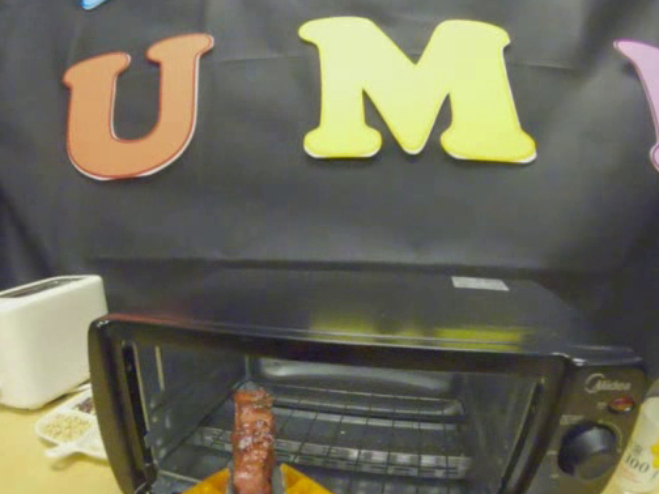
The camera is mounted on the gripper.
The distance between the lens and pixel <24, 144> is 0.675 m.
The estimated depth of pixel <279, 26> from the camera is 0.639 m.
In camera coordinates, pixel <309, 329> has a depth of 0.233 m.
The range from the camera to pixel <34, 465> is 0.301 m.
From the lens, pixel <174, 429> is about 0.292 m away.
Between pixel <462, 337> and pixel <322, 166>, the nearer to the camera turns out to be pixel <462, 337>.
